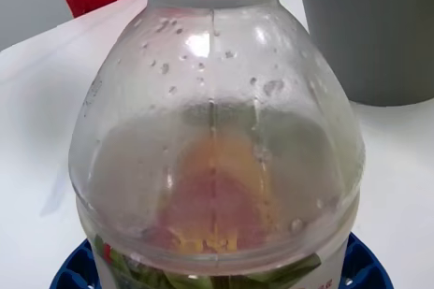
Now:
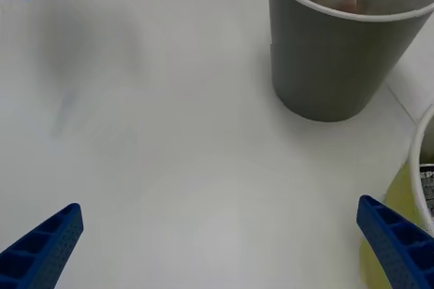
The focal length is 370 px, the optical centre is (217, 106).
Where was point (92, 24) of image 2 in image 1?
[88, 90]
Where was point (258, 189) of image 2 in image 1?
[358, 207]
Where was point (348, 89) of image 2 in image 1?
out of view
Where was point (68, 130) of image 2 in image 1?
[67, 203]
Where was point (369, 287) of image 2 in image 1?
out of view
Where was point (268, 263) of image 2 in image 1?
out of view
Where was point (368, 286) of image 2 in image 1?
out of view
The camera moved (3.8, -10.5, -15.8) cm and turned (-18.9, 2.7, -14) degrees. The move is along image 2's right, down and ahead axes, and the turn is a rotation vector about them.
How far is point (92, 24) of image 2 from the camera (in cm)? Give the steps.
In image 1: (88, 90)
Lens distortion: small
Corrected for the turn = (88, 90) rotated by (18.9, -2.7, 14) degrees = (80, -77)
Parallax in y = -77 − 24 = -101 px
Pixels from centre = -77 − 106 = -183 px
Depth = (focal length × move down − pixels from centre × move ahead) ÷ parallax = (370 × (-10.5) − (-183) × (-15.8)) ÷ (-101) = (-3885 − 2891.4) ÷ (-101) = -6776.4 ÷ (-101) = 67.1 cm
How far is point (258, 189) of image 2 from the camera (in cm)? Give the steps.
In image 1: (358, 207)
Lens distortion: small
Corrected for the turn = (358, 207) rotated by (18.9, -2.7, 14) degrees = (320, 110)
Parallax in y = 110 − 189 = -79 px
Pixels from centre = 110 − 106 = 4 px
Depth = (focal length × move down − pixels from centre × move ahead) ÷ parallax = (370 × (-10.5) − 4 × (-15.8)) ÷ (-79) = (-3885 − (-63.2)) ÷ (-79) = -3821.8 ÷ (-79) = 48.4 cm
